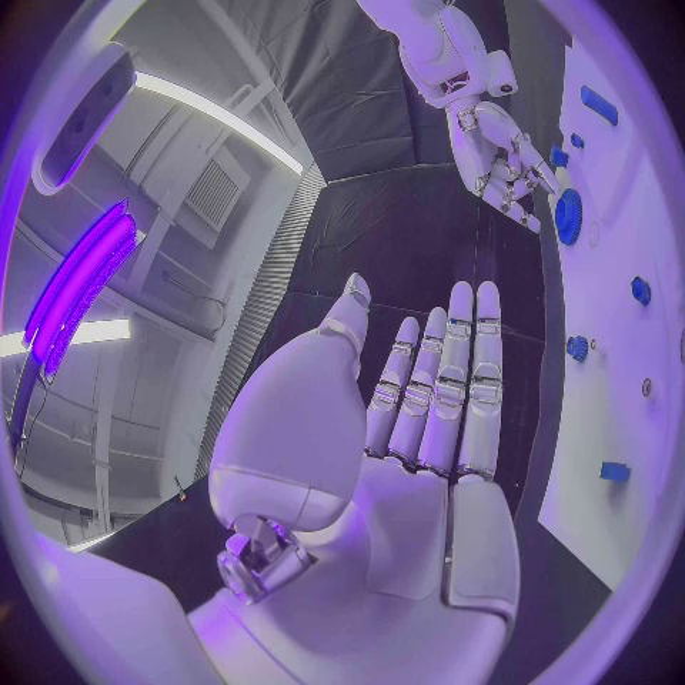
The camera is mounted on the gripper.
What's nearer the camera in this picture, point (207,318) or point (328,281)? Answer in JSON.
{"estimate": "point (328,281)"}
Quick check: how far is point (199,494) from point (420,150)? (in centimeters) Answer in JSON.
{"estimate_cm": 193.7}
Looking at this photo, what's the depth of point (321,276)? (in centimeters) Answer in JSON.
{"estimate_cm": 105.7}
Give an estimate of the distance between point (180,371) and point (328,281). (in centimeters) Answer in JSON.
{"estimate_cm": 160.0}
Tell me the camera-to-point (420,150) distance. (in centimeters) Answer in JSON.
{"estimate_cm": 90.8}
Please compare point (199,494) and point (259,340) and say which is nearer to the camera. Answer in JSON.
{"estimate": "point (199,494)"}
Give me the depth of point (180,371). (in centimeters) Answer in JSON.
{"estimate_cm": 142.9}
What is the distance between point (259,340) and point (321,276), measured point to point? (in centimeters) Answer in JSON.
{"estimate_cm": 56.0}
